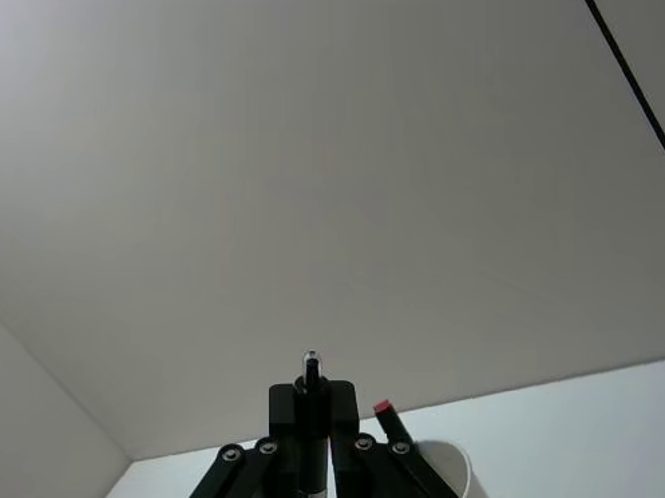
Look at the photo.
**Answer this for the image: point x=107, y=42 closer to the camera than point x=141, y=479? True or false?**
true

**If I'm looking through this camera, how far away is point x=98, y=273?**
about 640 mm

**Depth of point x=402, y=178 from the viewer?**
about 446 mm

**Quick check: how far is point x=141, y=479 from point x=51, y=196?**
about 466 mm

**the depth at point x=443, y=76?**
about 386 mm

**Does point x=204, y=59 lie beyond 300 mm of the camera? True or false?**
true

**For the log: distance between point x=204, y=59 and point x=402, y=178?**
about 196 mm

